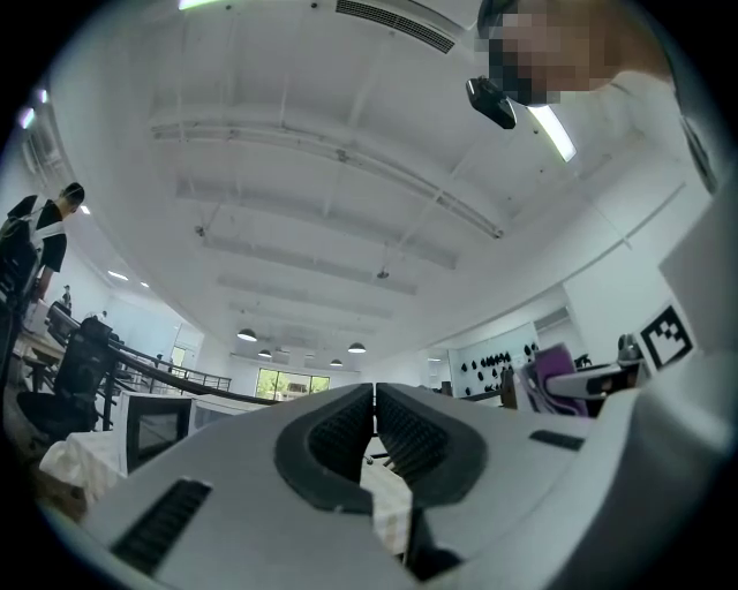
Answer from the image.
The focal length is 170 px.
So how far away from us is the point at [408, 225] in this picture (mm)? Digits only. 2831
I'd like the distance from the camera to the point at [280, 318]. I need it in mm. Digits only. 5219
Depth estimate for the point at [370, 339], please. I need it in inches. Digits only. 264.1
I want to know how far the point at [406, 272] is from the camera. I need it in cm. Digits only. 398.7
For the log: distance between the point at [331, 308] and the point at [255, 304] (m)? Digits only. 2.421
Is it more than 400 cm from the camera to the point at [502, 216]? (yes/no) No
